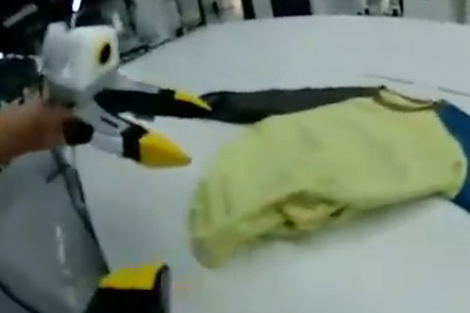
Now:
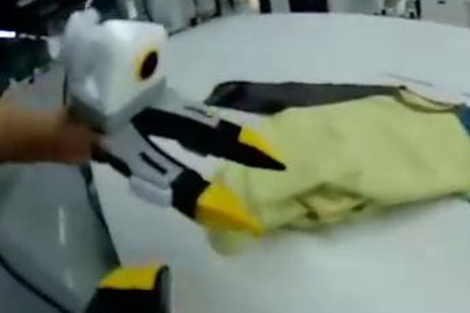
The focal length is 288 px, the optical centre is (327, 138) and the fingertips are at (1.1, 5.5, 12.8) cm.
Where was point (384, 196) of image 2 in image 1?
[363, 200]
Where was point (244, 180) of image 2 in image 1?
[224, 191]
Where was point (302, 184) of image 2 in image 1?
[279, 193]
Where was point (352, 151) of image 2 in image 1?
[329, 156]
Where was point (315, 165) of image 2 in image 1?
[292, 172]
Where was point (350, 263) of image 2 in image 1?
[331, 269]
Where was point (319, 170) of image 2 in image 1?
[296, 177]
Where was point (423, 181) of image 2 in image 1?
[402, 182]
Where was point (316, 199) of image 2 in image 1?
[292, 207]
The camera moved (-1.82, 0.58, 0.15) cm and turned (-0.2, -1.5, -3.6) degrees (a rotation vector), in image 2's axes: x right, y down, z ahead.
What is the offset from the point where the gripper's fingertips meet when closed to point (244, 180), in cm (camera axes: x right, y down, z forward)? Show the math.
Match in image 1: (224, 191)
Lens distortion: too large to triangulate
Estimated depth ≈ 31.7 cm
Right of the camera ≈ -9.5 cm
Down from the camera ≈ 4.8 cm
Offset = (right, down, depth) − fingertips = (-9.5, 4.8, 31.7) − (1.1, 5.5, 12.8) = (-10.6, -0.7, 18.9) cm
Would closing now pinch that exact spot? no
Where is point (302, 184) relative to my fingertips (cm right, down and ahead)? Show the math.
Match in image 1: (279, 193)
Lens distortion: small
Without the rotation = (279, 193) rotated by (0.2, 1.5, 3.6) degrees = (283, 189)
Parallax in x = 283 − 302 = -19 px
Pixels from centre = 283 − 327 = -44 px
Depth = (focal length × move right − pixels from centre × move ahead) / parallax = (288 × (-1.82) − (-44) × 0.15) / (-19) = (-524.16 − (-6.6)) / (-19) = -517.56 / (-19) = 27.2 cm
Right of the camera = (x − centre x) × depth / focal length = (302 − 327) × 27.2 / 288 = -2.4 cm
Down from the camera = (y − centre y) × depth / focal length = (184 − 138) × 27.2 / 288 = 4.3 cm
Offset = (right, down, depth) − fingertips = (-2.4, 4.3, 27.2) − (1.1, 5.5, 12.8) = (-3.5, -1.2, 14.4) cm
Would closing now pinch that exact spot? no
